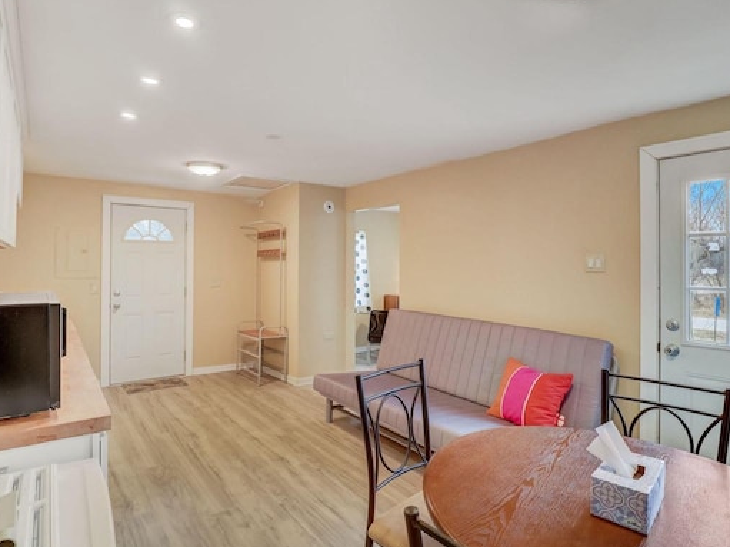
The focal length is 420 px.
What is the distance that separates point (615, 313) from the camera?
282 cm

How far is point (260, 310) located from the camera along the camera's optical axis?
18.7 feet

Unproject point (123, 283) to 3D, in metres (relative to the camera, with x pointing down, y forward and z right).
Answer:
(0.11, 4.80, -2.81)

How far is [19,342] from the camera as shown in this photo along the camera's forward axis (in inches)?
48.5

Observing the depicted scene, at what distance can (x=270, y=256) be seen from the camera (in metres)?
5.39

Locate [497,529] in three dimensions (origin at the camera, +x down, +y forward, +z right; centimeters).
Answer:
(65, 110, 33)

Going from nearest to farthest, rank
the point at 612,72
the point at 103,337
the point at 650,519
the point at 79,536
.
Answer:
the point at 79,536, the point at 650,519, the point at 612,72, the point at 103,337

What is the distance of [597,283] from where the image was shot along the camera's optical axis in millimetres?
2899

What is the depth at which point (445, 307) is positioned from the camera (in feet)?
12.9

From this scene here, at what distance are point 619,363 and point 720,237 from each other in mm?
915

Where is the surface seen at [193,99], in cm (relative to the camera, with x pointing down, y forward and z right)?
(-101, 239, -100)

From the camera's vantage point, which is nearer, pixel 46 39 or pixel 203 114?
pixel 46 39

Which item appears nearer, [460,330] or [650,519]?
[650,519]

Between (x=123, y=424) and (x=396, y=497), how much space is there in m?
2.47

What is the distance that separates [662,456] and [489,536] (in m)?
0.85

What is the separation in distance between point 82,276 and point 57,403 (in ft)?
12.8

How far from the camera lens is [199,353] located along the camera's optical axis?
5318mm

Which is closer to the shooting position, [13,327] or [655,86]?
[13,327]

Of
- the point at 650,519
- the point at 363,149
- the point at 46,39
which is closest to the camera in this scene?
the point at 650,519

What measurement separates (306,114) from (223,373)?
3835mm

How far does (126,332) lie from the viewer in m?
4.83

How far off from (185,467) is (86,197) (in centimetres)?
333

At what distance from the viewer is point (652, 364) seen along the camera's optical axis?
2.66 meters
